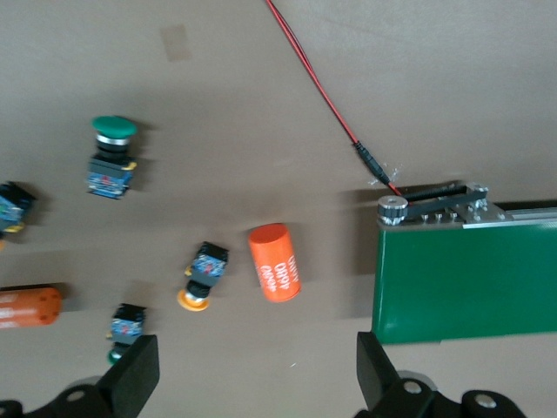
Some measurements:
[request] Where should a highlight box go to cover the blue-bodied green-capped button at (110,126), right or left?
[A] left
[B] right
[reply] A
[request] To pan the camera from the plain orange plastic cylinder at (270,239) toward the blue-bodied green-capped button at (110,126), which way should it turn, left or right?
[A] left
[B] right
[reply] A
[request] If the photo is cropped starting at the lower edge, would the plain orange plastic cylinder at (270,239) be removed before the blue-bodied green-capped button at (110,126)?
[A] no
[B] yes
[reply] B
